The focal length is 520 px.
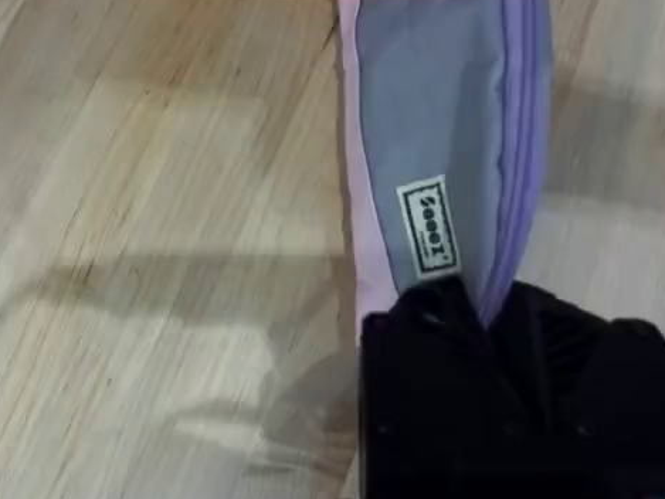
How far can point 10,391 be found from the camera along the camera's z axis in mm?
227

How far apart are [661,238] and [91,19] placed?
0.323m

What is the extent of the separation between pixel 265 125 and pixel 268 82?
0.89 inches

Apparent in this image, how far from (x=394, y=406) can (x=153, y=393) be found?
0.472 ft

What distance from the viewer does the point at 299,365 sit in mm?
247

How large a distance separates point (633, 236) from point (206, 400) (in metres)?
0.244

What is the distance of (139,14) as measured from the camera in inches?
10.23

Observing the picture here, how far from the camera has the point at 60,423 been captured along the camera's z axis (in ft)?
0.748

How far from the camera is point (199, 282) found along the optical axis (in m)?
0.245

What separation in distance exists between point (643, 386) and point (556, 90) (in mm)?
207

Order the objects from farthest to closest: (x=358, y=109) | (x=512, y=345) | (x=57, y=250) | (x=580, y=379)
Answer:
(x=57, y=250), (x=358, y=109), (x=512, y=345), (x=580, y=379)

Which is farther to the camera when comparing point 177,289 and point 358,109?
point 177,289

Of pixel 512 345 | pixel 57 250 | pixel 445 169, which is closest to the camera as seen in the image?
pixel 512 345

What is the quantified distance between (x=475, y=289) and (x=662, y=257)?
0.571 ft

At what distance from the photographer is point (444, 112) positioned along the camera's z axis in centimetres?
18.8

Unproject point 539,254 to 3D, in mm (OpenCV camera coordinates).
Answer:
(111, 3, 274)

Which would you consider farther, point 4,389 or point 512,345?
point 4,389

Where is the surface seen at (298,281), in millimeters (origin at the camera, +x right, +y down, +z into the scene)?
(-16, 16, 252)

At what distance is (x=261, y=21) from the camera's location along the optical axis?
269mm

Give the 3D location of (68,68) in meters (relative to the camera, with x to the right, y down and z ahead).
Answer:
(-0.125, -0.086, 0.251)

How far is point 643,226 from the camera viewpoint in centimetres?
28.6

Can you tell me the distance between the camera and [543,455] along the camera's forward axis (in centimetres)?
10.1
